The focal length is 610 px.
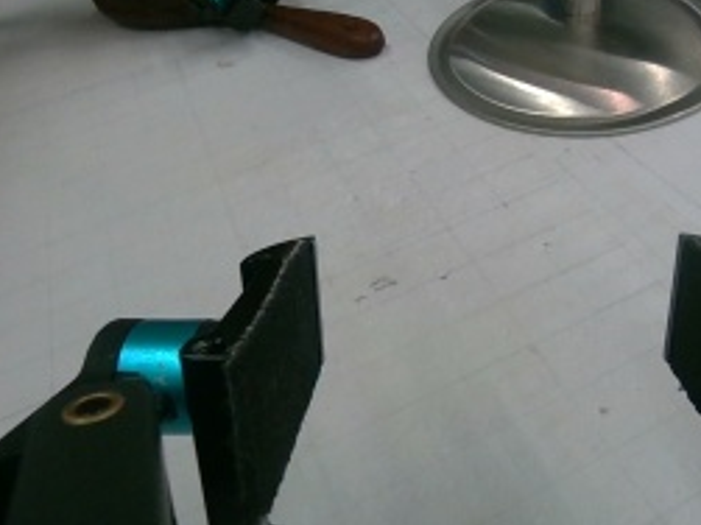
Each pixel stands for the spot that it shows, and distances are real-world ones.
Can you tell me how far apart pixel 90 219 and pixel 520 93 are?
0.630ft

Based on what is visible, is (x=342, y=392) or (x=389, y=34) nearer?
(x=342, y=392)

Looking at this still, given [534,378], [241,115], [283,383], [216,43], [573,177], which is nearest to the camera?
[283,383]

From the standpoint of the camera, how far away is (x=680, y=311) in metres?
0.097

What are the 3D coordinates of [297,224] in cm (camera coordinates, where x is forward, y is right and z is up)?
(24.1, -2.0, 1.5)

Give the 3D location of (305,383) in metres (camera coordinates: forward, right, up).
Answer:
(0.096, -0.007, -0.019)

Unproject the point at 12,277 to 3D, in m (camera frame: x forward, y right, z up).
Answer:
(0.255, -0.130, -0.006)

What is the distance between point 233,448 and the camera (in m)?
0.072

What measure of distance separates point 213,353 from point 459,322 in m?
0.132

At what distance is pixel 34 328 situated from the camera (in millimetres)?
235

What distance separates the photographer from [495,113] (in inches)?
10.14

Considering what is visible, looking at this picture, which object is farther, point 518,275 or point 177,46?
point 177,46

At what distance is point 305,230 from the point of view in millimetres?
238

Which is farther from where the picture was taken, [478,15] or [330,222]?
[478,15]

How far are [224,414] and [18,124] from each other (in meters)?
0.321

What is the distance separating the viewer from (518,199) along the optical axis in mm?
224

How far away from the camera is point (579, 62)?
267mm

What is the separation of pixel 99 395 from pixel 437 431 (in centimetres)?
11.7

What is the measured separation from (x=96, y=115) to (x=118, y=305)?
0.458ft

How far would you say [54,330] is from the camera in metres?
0.231

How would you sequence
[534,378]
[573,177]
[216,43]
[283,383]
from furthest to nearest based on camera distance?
[216,43] > [573,177] > [534,378] > [283,383]

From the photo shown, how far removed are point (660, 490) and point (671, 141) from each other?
0.470 ft

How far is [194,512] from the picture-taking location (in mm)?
173
